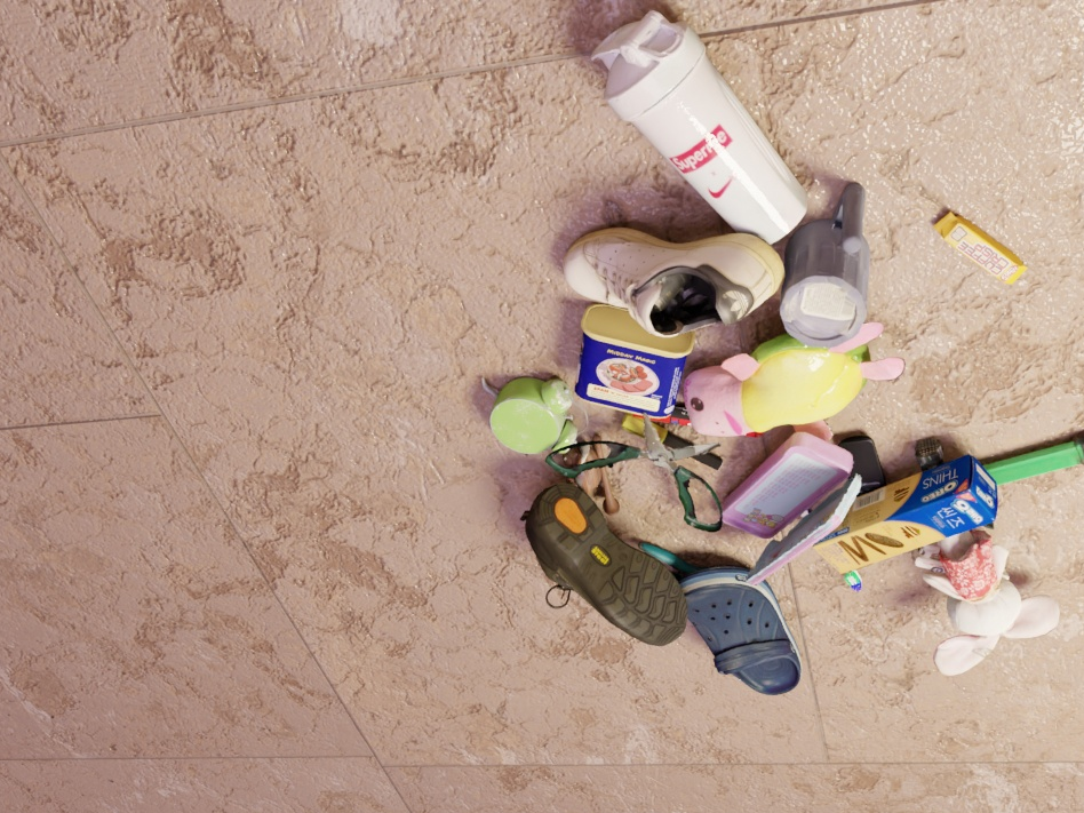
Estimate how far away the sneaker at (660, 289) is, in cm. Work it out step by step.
Edge pixels: (563, 272), (782, 283)
Actual size across the line of sight ≈ 20.6 cm
Size in pixels = sqrt((782 - 563)^2 + (283 - 272)^2) = 219 px
Focal length ≈ 1050 px
Distance from the camera = focal length * actual size / size in pixels = 1050 * 20.6 / 219 = 98.8 cm
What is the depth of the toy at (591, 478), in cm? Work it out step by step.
Edge pixels: (577, 450), (618, 511)
Actual size across the line of sight ≈ 8.6 cm
Size in pixels = sqrt((618 - 577)^2 + (511 - 450)^2) = 73 px
Distance from the camera = focal length * actual size / size in pixels = 1050 * 8.6 / 73 = 123.7 cm
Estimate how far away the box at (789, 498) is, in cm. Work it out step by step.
Edge pixels: (747, 583), (857, 477)
Actual size across the line of sight ≈ 16.7 cm
Size in pixels = sqrt((857 - 747)^2 + (583 - 477)^2) = 153 px
Distance from the camera = focal length * actual size / size in pixels = 1050 * 16.7 / 153 = 114.6 cm
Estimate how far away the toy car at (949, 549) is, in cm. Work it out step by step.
Edge pixels: (917, 552), (1007, 554)
Actual size across the line of sight ≈ 10.5 cm
Size in pixels = sqrt((1007 - 917)^2 + (554 - 552)^2) = 90 px
Distance from the camera = focal length * actual size / size in pixels = 1050 * 10.5 / 90 = 122.5 cm
